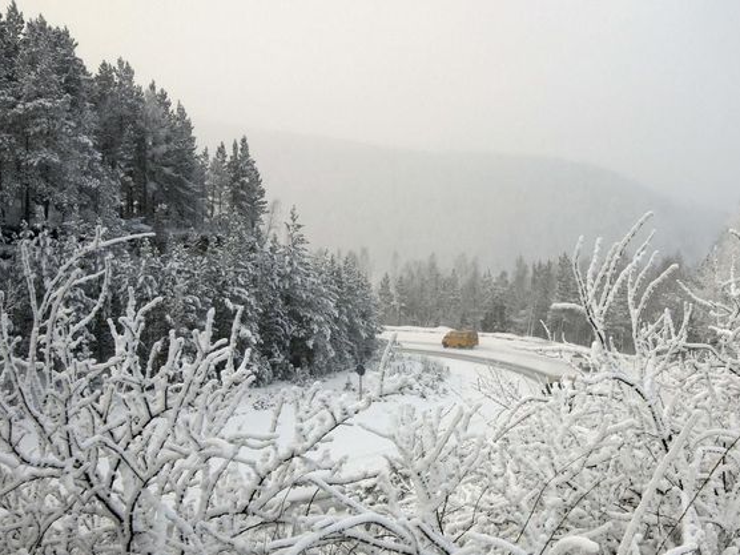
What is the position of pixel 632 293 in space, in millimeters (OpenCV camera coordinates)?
(1448, 88, 2826)

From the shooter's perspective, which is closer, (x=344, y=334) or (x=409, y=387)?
(x=409, y=387)

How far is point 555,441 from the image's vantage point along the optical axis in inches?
110

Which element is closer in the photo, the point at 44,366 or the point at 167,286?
the point at 44,366

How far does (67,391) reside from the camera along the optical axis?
2.02m

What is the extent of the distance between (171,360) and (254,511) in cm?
73

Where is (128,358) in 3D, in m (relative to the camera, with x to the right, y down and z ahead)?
(-1.08, 0.36, 2.25)

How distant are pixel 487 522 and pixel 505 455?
487 millimetres

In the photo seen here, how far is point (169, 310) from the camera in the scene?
2033cm

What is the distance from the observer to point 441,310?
233 feet

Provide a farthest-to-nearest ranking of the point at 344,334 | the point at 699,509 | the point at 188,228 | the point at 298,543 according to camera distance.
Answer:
the point at 188,228 > the point at 344,334 > the point at 699,509 > the point at 298,543

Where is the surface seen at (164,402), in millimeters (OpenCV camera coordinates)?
(-844, 513, 2071)

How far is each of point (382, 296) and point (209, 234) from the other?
35396mm

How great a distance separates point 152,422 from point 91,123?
3765 centimetres

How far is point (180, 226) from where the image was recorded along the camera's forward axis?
40.9 meters

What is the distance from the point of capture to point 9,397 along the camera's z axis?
2481mm

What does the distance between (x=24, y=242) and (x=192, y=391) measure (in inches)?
37.8

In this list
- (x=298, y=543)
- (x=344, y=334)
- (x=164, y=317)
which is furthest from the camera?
(x=344, y=334)

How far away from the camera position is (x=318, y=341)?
2513cm

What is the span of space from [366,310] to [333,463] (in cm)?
2925

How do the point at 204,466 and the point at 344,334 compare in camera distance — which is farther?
the point at 344,334

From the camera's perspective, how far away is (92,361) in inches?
110

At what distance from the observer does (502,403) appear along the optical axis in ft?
16.1
